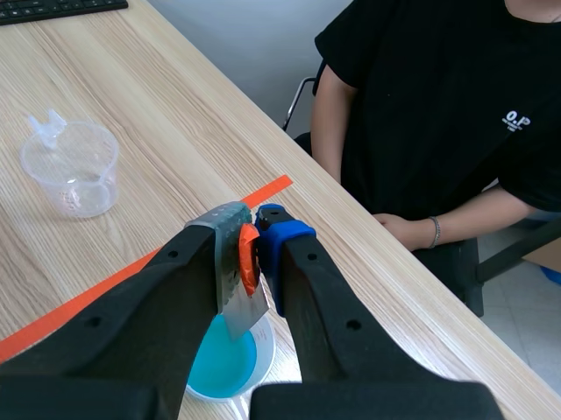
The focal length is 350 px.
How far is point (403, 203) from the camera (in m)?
0.694
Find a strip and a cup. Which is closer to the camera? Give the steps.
Strip: pixel (53, 319), depth ≈ 35.5 cm
Cup: pixel (68, 157), depth ≈ 42.9 cm
Comparison: 35.5 < 42.9
Closer: strip
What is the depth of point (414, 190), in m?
0.673
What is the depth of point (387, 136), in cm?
64.7
